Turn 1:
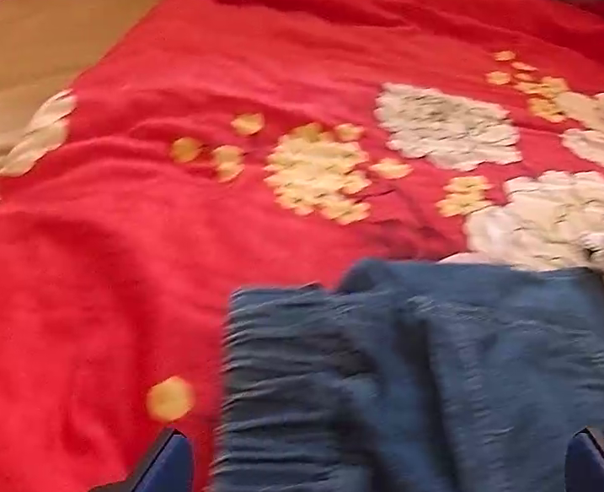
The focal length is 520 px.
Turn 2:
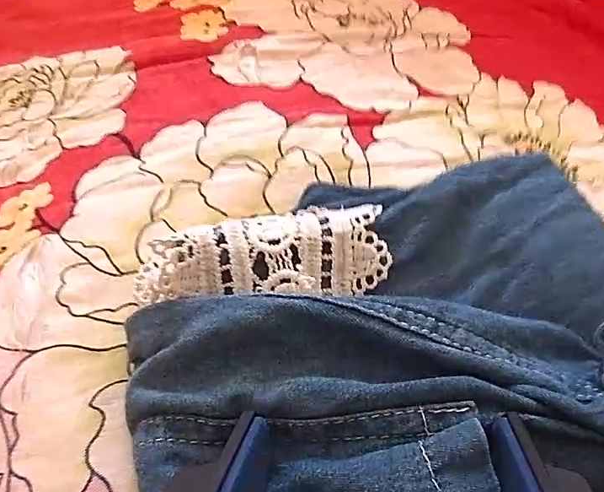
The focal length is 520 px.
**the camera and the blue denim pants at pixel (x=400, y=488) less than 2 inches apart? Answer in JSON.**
{"value": false}

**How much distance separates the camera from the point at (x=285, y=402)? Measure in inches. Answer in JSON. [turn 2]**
{"value_in": 4.5}

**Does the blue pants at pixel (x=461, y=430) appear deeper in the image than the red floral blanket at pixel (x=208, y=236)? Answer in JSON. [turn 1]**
{"value": false}

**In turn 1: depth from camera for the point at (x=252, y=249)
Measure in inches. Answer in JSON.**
{"value_in": 10.1}

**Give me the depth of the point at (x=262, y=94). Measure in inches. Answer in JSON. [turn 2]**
{"value_in": 9.9}

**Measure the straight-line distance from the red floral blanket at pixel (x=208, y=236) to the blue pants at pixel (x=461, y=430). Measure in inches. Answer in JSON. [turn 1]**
{"value_in": 6.2}

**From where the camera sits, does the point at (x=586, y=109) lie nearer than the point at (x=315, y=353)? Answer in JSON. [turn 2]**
{"value": false}

